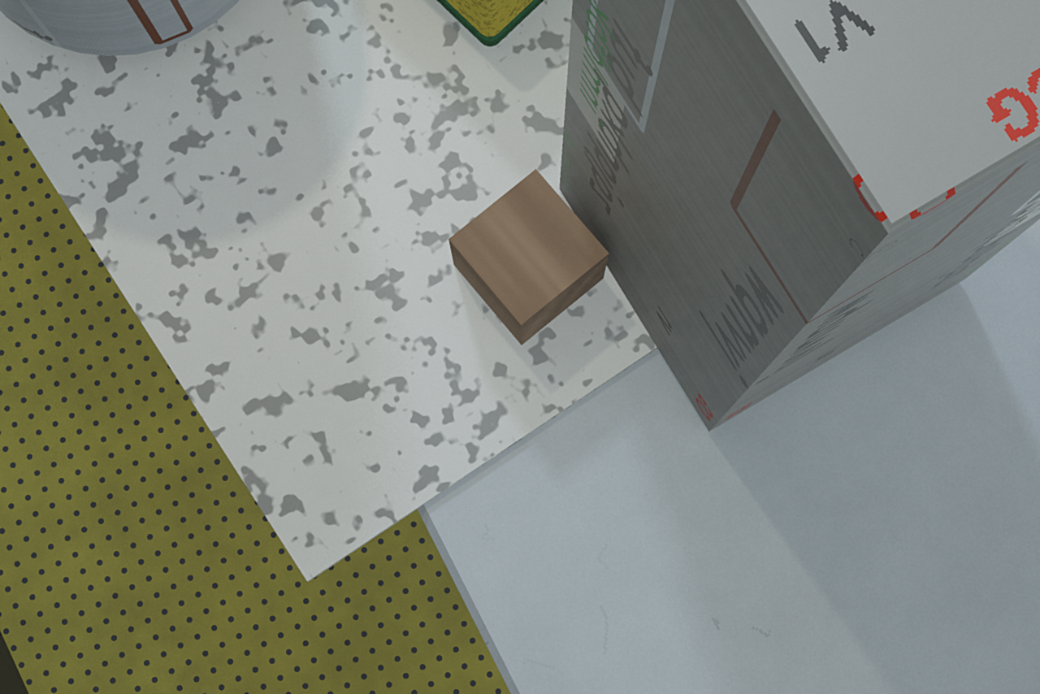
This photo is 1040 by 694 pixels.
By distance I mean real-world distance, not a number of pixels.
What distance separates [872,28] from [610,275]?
0.652 feet

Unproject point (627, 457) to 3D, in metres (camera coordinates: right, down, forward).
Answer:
(0.026, 0.027, 0.389)

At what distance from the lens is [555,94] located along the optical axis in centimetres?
40.3

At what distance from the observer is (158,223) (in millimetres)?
398

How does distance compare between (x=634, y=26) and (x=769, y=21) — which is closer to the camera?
(x=769, y=21)

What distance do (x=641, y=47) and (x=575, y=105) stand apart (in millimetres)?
72

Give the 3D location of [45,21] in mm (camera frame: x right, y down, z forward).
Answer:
(-114, -78, 381)

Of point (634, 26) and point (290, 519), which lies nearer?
point (634, 26)

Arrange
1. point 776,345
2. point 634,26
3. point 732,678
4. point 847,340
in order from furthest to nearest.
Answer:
point 732,678
point 847,340
point 776,345
point 634,26

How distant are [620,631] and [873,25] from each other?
21.4 centimetres

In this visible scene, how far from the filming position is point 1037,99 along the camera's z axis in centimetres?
19.7

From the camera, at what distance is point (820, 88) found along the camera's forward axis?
0.197 meters

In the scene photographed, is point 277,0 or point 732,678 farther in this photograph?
point 277,0

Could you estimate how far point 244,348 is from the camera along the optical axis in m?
0.392

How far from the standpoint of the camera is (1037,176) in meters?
0.237

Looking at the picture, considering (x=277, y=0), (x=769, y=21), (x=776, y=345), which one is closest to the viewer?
(x=769, y=21)

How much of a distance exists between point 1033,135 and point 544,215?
0.603ft

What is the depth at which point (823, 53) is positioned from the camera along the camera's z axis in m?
0.198

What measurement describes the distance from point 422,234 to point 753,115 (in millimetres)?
187

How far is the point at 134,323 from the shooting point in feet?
4.032

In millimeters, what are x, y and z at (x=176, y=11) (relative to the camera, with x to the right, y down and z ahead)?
(-83, -81, 384)

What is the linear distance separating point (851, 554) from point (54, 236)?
0.976 m

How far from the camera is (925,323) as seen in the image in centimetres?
39.5
